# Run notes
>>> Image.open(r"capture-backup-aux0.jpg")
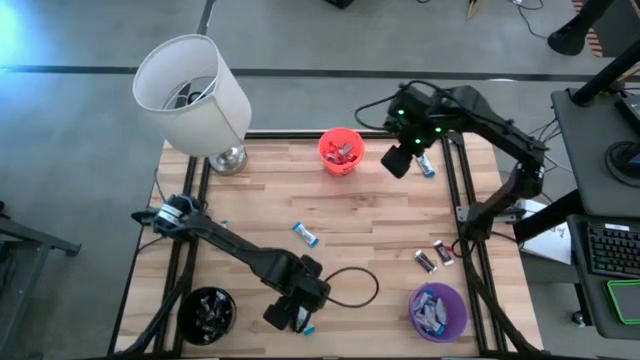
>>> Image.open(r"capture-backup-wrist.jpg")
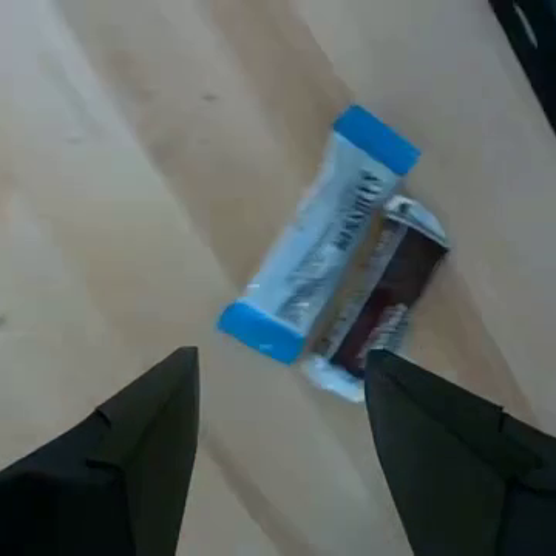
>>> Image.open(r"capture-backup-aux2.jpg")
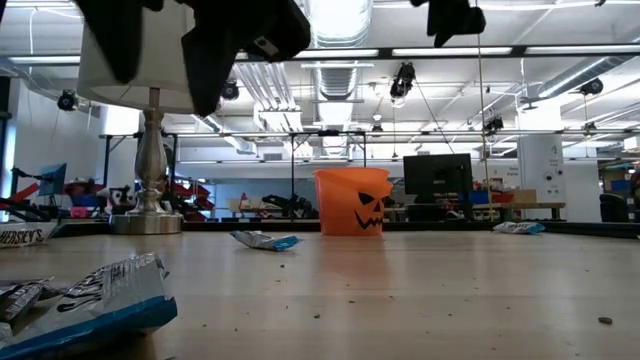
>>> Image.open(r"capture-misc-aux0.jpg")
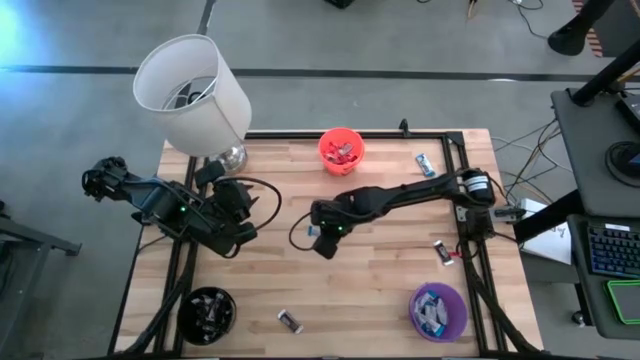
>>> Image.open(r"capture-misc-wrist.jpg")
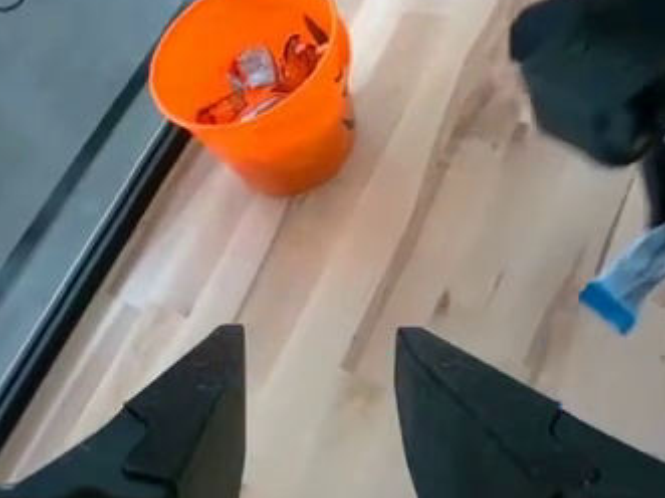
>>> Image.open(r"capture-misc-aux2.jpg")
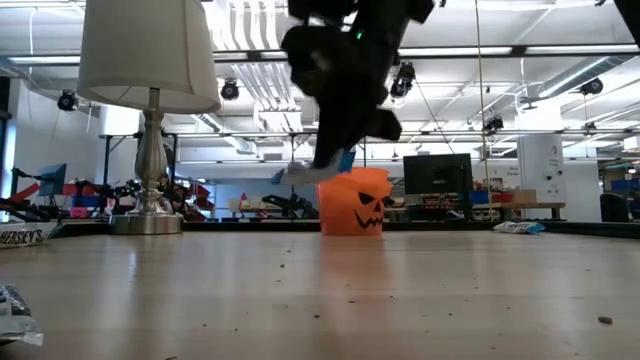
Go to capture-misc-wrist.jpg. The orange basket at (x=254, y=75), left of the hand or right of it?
left

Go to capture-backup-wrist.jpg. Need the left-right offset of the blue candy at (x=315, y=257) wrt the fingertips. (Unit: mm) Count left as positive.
-18

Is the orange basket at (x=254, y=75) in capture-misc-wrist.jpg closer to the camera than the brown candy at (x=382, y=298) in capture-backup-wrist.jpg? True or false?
False

